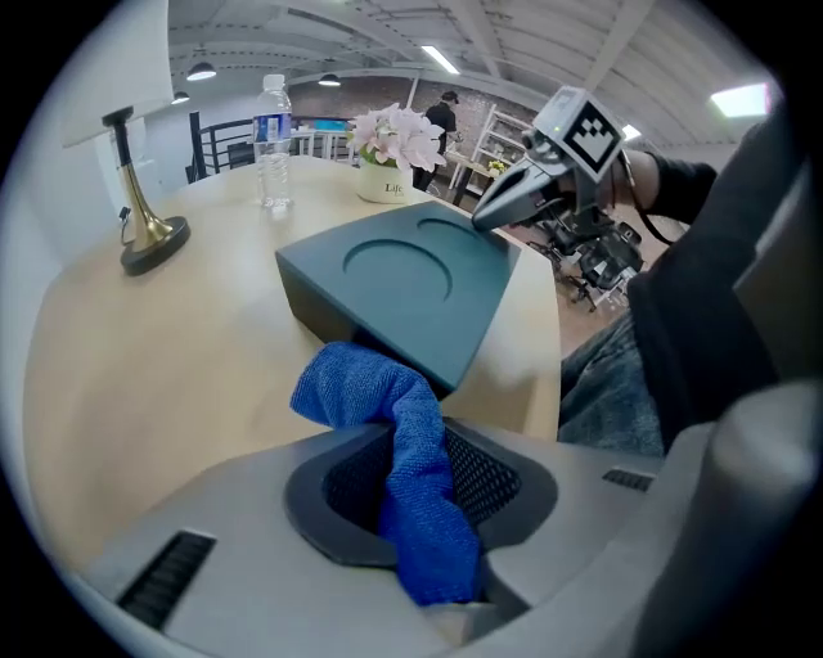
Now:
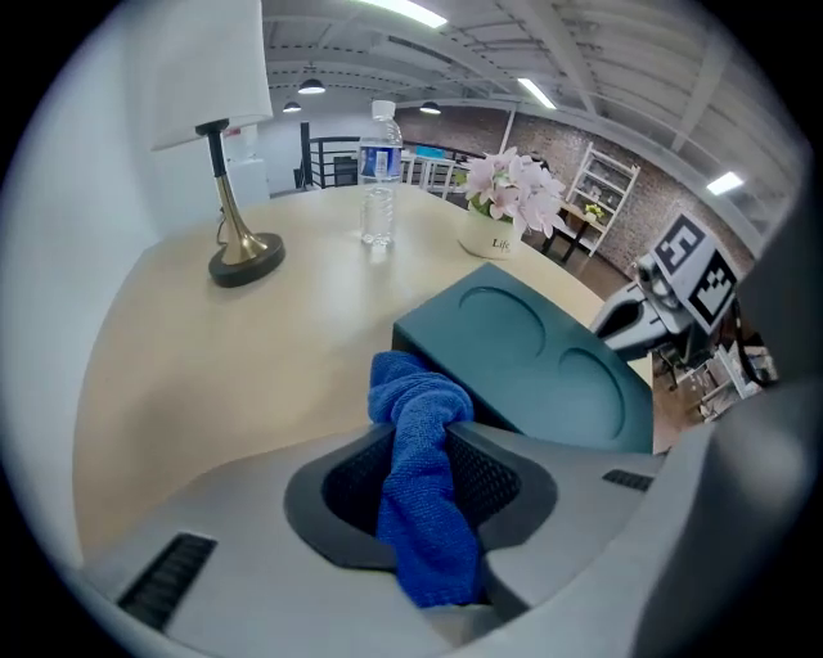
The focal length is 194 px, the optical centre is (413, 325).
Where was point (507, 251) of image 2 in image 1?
[401, 194]
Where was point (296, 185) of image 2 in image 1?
[189, 182]
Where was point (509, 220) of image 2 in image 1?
[394, 162]
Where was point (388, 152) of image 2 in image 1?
[279, 118]
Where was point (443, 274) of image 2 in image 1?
[341, 219]
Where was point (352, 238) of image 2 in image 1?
[252, 205]
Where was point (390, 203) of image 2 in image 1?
[284, 164]
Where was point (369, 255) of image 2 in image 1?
[270, 215]
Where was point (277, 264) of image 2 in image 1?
[183, 241]
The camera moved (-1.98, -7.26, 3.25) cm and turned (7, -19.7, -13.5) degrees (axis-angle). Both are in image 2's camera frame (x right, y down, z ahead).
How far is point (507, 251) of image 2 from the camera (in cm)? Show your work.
Same point in image 1: (401, 194)
Lens distortion: too large to triangulate
Depth by eye ≈ 35.5 cm
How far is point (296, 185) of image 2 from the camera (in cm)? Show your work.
Same point in image 1: (189, 182)
Lens distortion: too large to triangulate
Depth by eye ≈ 373.2 cm
